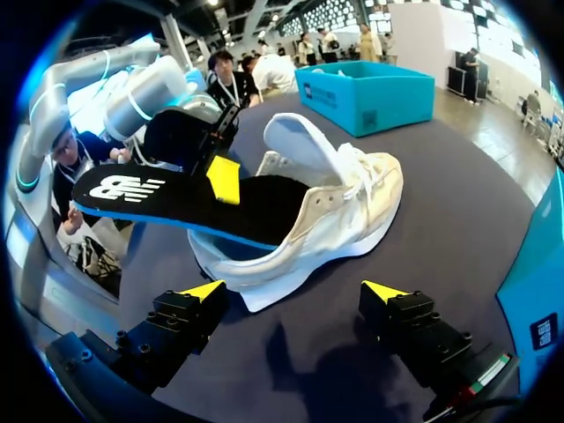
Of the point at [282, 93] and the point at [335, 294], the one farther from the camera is the point at [282, 93].
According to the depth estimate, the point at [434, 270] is 0.176 m from the camera.
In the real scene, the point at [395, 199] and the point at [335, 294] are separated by 0.137 m, point to point.
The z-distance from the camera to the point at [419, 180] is 0.268 m.
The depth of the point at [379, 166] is 0.203 m.
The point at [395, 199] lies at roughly 0.209 m from the camera.
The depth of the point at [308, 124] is 0.124 m.
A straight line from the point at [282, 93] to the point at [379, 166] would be 2.021 m long.
